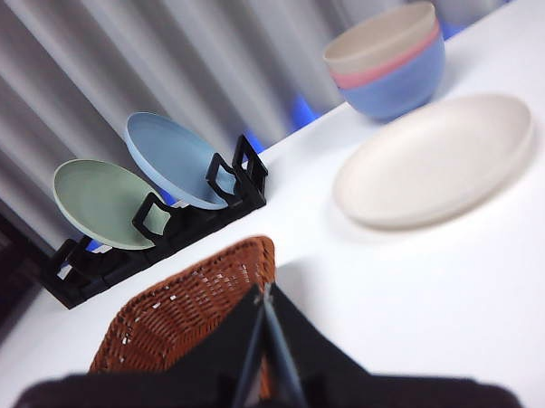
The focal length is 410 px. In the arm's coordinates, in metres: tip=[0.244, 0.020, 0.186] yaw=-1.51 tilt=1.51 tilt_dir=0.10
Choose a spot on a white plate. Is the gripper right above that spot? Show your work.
White plate: at (434, 158)
Spot straight below the gripper: below the picture
Offset right in the picture ~ 0.131 m
Offset up in the picture ~ 0.324 m
Picture right, in the arm's axes = (cos(yaw), sin(yaw)) = (cos(-1.51), sin(-1.51)) = (0.061, -0.998)
Picture up, in the arm's axes = (-sin(yaw), cos(yaw)) = (0.998, 0.061)
Move = offset right * picture right + offset up * picture up = 0.131 * (0.061, -0.998) + 0.324 * (0.998, 0.061) = (0.331, -0.111) m
New position = tip + move = (0.244, 0.020) + (0.331, -0.111) = (0.575, -0.091) m
Distance to move = sqrt(0.331**2 + (-0.111)**2) = 0.349 m
Lined up (within 0.02 m)? 0.349 >= 0.02, so no
